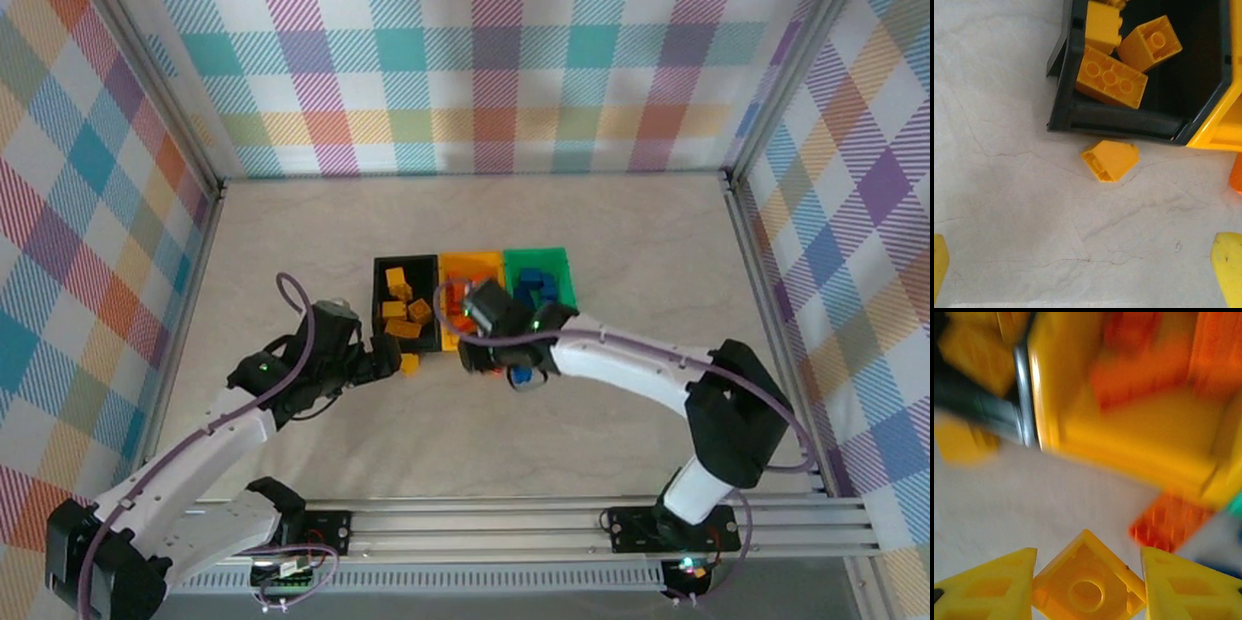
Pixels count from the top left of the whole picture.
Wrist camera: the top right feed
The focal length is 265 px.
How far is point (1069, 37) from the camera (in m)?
0.152
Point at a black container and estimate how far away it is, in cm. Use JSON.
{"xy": [1114, 118], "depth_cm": 19.7}
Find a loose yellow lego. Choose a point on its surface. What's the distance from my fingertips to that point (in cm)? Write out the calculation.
Where the fingertips would meet: pixel (1079, 247), depth ≈ 9.3 cm
Loose yellow lego: pixel (1109, 160), depth ≈ 20.2 cm
Forward = object depth - fingertip depth = 20.2 - 9.3 = 10.9 cm
Right of the fingertips ≈ 2.4 cm
Down from the fingertips ≈ -2.5 cm
Straight-line distance = sqrt(forward^2 + right^2 + down^2) = sqrt(10.9^2 + 2.4^2 + (-2.5)^2) = 11.4 cm
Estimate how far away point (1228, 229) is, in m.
0.267
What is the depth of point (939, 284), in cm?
8.9
